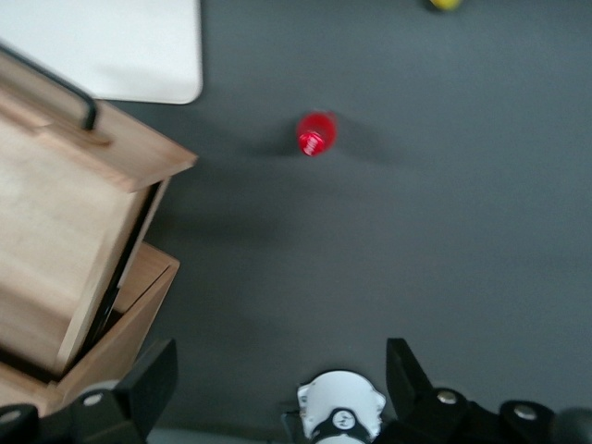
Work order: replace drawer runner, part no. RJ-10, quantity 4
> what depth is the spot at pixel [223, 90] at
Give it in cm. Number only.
57.1
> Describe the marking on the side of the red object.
It has some small white marking that looks like lettering.
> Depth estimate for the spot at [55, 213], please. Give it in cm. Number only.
40.1
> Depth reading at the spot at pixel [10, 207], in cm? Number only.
40.5
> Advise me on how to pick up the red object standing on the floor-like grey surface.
Grip it gently around its sides and lift it straight up so it doesn't tip over or get crushed.
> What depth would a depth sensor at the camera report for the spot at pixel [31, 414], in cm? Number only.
9.4
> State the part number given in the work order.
RJ-10
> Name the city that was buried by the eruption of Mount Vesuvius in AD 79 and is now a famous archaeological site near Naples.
Pompeii
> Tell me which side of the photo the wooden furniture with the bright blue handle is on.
The wooden furniture is on the left, but its handle is black, not bright blue.
